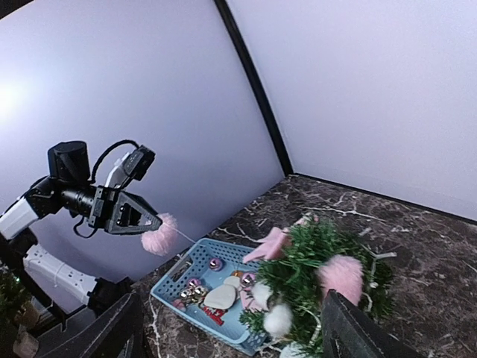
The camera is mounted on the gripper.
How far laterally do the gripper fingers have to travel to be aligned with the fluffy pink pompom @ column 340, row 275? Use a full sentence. The lateral offset of the fluffy pink pompom @ column 340, row 275 from the gripper fingertips is 9.4cm right.
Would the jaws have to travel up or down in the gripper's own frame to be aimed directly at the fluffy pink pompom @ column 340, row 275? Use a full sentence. To aim directly at the fluffy pink pompom @ column 340, row 275, the end effector must shift, in its own frame, down.
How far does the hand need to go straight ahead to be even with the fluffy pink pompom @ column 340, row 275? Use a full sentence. The fluffy pink pompom @ column 340, row 275 lies ahead of the gripper tips, along the gripper axis, by 8.1cm.
